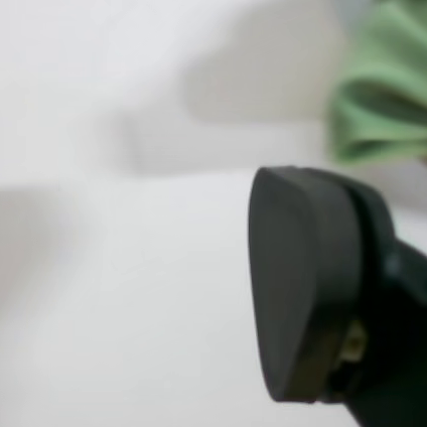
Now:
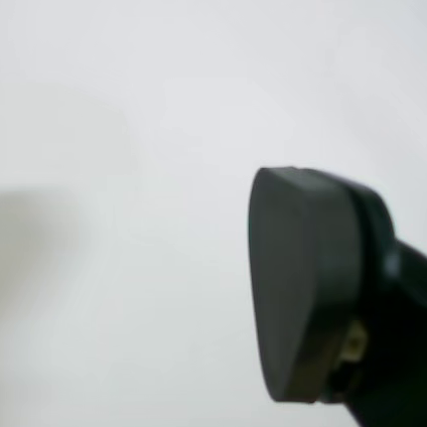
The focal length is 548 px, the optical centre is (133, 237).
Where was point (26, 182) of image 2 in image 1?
[25, 182]
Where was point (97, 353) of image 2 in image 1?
[99, 362]
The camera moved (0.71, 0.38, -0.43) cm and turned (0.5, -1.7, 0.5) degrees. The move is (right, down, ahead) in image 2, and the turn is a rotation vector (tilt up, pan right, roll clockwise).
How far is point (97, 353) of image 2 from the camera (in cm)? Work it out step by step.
Match in image 1: (99, 362)
Lens distortion: small
Corrected for the turn = (99, 362) rotated by (-0.5, 1.7, -0.5) degrees = (116, 367)
Parallax in x = 116 - 97 = 19 px
Pixels from centre = 116 - 133 = -17 px
Depth = (focal length * move right - pixels from centre * move ahead) / parallax = (548 * 0.71 - (-17) * (-0.43)) / 19 = (389.08 - 7.31) / 19 = 381.77 / 19 = 20.1 cm
